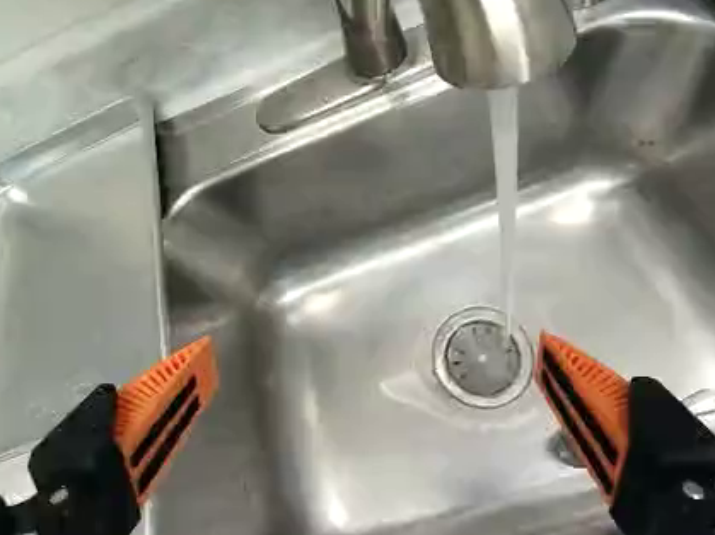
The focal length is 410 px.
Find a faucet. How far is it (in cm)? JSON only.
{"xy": [500, 28], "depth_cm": 13.8}
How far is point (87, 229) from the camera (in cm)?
39.7
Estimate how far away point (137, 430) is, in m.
0.124
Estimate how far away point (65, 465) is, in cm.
10.4
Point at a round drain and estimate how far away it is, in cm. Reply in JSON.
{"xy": [482, 365], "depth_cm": 47.6}
